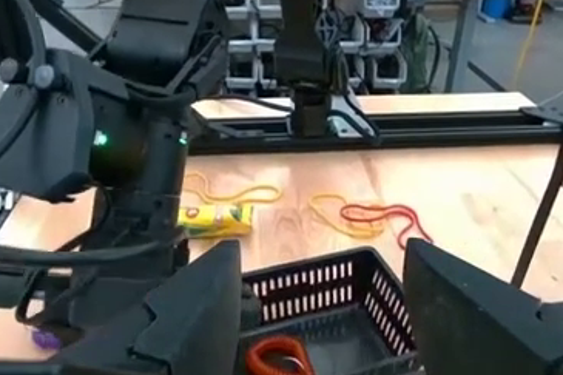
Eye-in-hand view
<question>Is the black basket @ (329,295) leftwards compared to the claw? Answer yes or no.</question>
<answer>No.</answer>
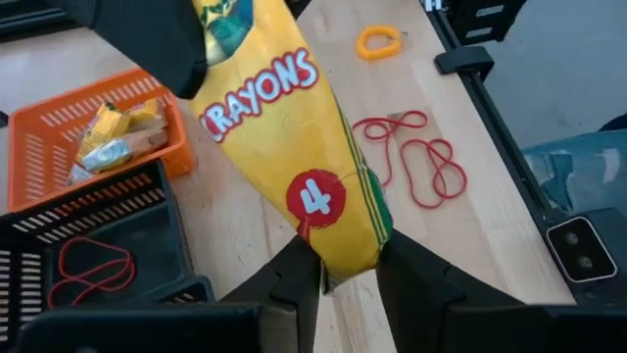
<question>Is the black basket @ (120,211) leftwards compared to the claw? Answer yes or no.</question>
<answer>Yes.</answer>
